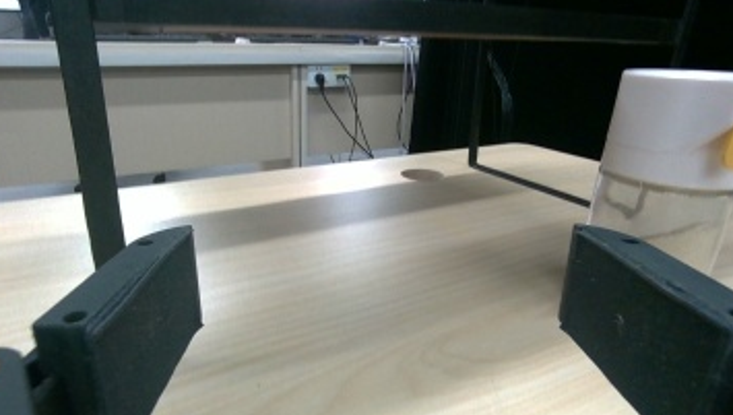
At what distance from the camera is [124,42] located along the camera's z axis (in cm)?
137.1

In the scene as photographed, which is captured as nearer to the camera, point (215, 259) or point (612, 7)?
point (215, 259)

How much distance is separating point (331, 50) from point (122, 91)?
2.208 feet

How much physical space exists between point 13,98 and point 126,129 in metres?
0.280

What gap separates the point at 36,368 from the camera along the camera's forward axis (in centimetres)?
6.0

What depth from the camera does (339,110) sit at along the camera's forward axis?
5.403 ft

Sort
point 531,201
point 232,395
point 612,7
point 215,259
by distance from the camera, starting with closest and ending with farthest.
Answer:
point 232,395, point 215,259, point 531,201, point 612,7

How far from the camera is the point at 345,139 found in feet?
5.596

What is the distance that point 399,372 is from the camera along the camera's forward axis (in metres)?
0.237

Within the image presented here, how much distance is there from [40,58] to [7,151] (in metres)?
0.271

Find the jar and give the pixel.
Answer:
[678, 178]

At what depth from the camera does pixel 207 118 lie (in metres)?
1.389

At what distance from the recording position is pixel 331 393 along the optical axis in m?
0.219

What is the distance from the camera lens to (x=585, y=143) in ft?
3.642

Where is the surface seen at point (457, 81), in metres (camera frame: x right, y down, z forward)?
(0.267, -0.374, 1.351)

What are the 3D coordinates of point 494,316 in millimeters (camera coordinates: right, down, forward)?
(82, 71, 294)

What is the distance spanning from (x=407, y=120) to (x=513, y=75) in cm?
59.8

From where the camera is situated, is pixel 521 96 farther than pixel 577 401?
Yes
